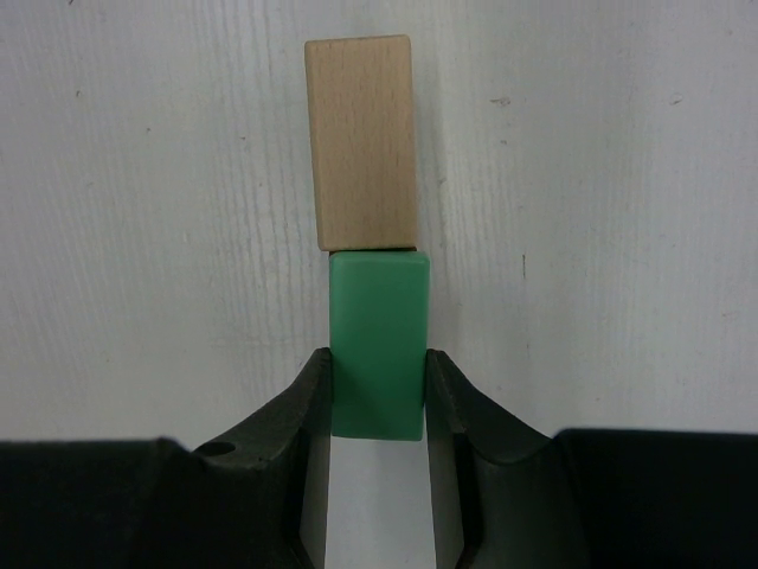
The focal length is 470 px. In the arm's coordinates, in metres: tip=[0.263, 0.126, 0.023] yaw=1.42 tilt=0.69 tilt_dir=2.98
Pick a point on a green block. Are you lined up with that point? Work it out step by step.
Green block: at (379, 320)
Where the gripper would land if lowered straight down: (384, 347)
Offset right in the picture: about -0.002 m
Offset up in the picture: about 0.011 m
Picture right, in the arm's axes = (cos(yaw), sin(yaw)) = (cos(1.42), sin(1.42)) = (0.150, 0.989)
Picture up, in the arm's axes = (-sin(yaw), cos(yaw)) = (-0.989, 0.150)
Move = offset right * picture right + offset up * picture up = -0.002 * (0.150, 0.989) + 0.011 * (-0.989, 0.150) = (-0.011, 0.000) m
Goal = tip + move = (0.263, 0.126) + (-0.011, 0.000) = (0.252, 0.126) m
Length of the move = sqrt((-0.011)^2 + 0.000^2) = 0.011 m
Lined up (within 0.02 m)? 0.011 < 0.02, so yes
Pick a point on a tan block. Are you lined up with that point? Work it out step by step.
Tan block: at (363, 142)
Where the gripper would land if lowered straight down: (384, 347)
Offset right in the picture: about -0.005 m
Offset up in the picture: about 0.062 m
Picture right, in the arm's axes = (cos(yaw), sin(yaw)) = (cos(1.42), sin(1.42)) = (0.150, 0.989)
Picture up, in the arm's axes = (-sin(yaw), cos(yaw)) = (-0.989, 0.150)
Move = offset right * picture right + offset up * picture up = -0.005 * (0.150, 0.989) + 0.062 * (-0.989, 0.150) = (-0.062, 0.004) m
Goal = tip + move = (0.263, 0.126) + (-0.062, 0.004) = (0.201, 0.130) m
Length of the move = sqrt((-0.062)^2 + 0.004^2) = 0.062 m
Lined up (within 0.02 m)? 0.062 >= 0.02, so no
